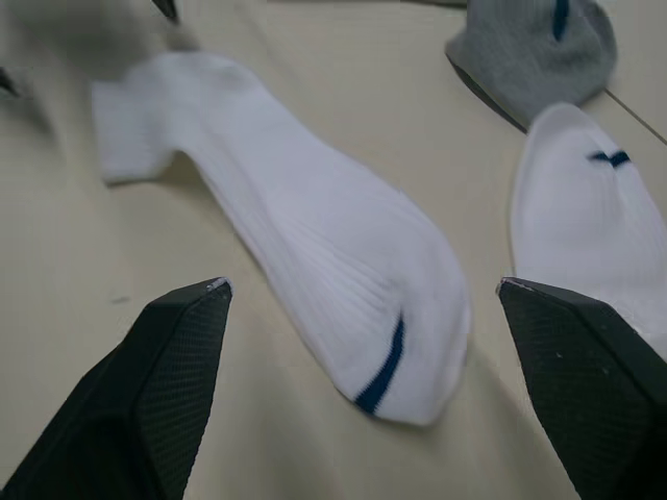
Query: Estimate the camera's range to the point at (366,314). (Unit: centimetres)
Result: About 15.2 cm
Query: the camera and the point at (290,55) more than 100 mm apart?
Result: Yes
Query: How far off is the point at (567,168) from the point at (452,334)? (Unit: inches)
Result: About 4.1 in
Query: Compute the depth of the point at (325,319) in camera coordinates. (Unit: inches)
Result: About 5.9 in
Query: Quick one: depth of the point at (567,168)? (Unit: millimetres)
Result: About 191 mm
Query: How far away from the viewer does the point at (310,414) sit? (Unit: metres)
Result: About 0.133 m
